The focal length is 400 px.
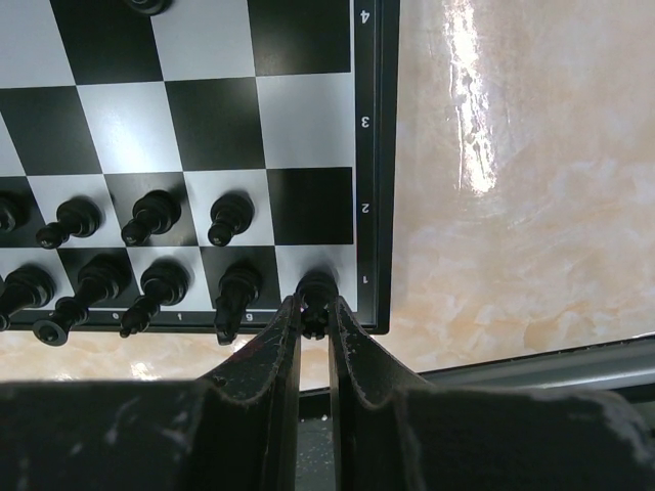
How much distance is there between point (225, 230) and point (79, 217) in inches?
2.43

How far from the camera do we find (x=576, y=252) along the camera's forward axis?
172mm

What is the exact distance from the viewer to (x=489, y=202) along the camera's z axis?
16.4 cm

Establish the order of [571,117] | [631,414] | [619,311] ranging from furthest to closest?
[619,311]
[571,117]
[631,414]

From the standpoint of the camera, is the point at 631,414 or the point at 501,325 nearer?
the point at 631,414

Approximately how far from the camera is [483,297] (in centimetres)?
18.6

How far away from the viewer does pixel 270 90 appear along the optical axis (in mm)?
134

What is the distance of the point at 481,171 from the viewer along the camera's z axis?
159mm

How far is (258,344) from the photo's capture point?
0.317ft

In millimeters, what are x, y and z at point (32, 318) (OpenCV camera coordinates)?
(-140, 33, 188)

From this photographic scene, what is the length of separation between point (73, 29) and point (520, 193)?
0.562 feet

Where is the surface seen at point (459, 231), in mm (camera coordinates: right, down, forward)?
(56, -7, 172)

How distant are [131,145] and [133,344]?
119 mm

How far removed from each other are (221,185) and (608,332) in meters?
0.19

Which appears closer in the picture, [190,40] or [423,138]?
[190,40]

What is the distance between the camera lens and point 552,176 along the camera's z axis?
15.8 cm

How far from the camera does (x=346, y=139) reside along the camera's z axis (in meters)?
0.14

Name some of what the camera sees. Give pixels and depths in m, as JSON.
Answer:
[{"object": "board", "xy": [375, 152], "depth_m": 0.142}]
